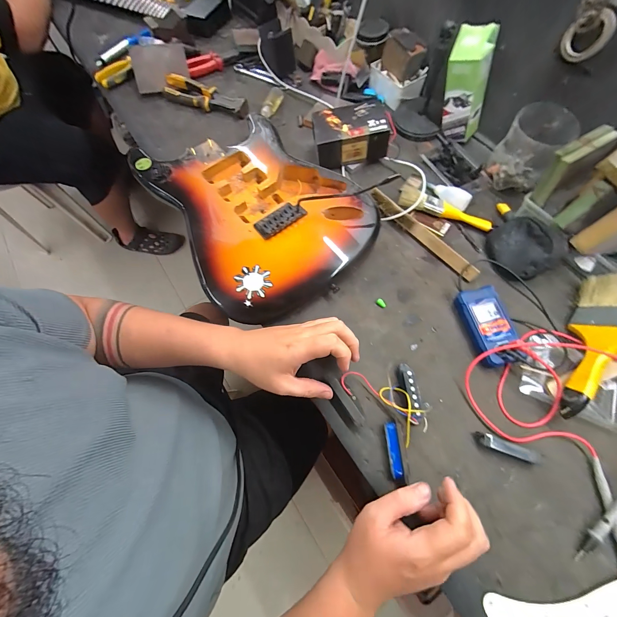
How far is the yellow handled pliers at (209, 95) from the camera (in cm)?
63.7
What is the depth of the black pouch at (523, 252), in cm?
44.6
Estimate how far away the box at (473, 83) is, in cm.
51.6
